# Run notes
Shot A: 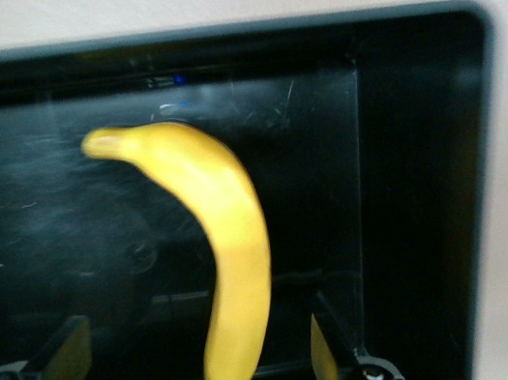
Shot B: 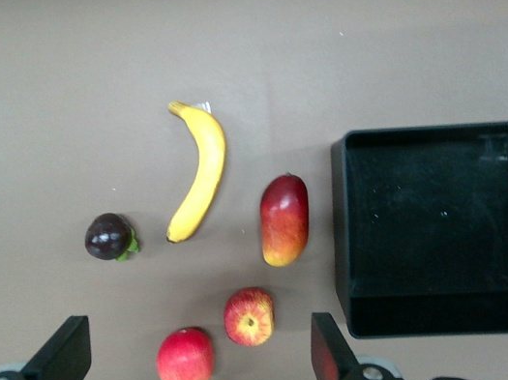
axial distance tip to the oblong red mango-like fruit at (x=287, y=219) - 30 cm.
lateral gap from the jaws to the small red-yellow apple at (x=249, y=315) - 4 cm right.
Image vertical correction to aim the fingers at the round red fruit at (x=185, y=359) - Down.
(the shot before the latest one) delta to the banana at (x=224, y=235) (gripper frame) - 1 cm right, 3 cm up and 5 cm forward.
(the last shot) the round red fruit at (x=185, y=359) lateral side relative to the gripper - Left.
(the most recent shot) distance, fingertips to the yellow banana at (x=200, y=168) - 34 cm.
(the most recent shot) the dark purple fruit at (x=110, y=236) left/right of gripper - Left.
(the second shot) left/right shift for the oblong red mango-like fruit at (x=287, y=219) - 8 cm right.
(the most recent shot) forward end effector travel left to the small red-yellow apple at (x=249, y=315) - 30 cm.
